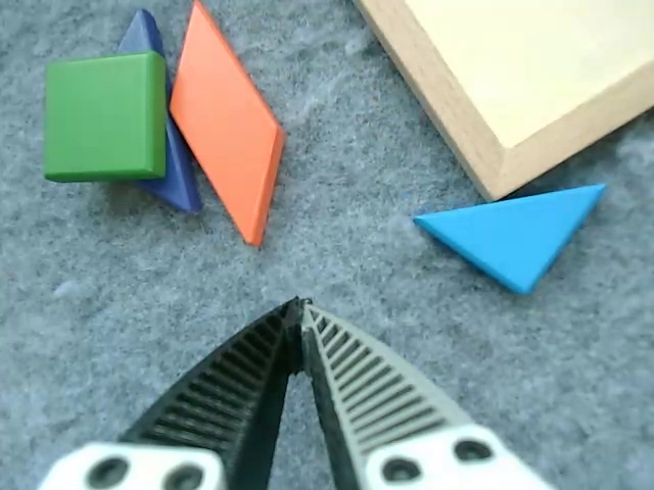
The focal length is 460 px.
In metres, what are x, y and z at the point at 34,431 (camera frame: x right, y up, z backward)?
(-0.092, -0.058, -0.145)

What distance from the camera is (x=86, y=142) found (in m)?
0.128

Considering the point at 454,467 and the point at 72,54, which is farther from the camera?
the point at 72,54

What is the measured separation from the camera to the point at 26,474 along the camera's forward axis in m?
0.145

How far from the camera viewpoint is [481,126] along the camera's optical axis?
11.8cm

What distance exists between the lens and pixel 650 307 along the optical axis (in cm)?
11.4

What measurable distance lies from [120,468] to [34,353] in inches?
3.78

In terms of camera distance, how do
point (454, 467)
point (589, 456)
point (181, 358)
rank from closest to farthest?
point (454, 467) < point (589, 456) < point (181, 358)

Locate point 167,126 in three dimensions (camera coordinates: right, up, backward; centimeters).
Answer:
(-4.6, 3.4, -13.2)

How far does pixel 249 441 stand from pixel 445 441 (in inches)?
1.36

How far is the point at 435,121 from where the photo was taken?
0.403 feet

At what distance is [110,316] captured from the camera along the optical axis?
142mm

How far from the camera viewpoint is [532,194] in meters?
0.120

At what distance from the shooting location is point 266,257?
5.24 inches

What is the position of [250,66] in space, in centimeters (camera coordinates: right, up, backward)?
(-2.2, 5.3, -13.7)

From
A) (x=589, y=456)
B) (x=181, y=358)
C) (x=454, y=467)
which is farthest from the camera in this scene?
(x=181, y=358)

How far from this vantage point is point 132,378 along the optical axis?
13.9cm

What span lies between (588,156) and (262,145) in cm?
8.5

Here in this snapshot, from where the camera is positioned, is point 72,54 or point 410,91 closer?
point 410,91

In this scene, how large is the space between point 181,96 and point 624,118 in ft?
0.379

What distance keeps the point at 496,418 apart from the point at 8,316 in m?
0.150

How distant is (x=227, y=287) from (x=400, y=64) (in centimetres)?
7.9

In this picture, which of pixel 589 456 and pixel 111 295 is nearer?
pixel 589 456
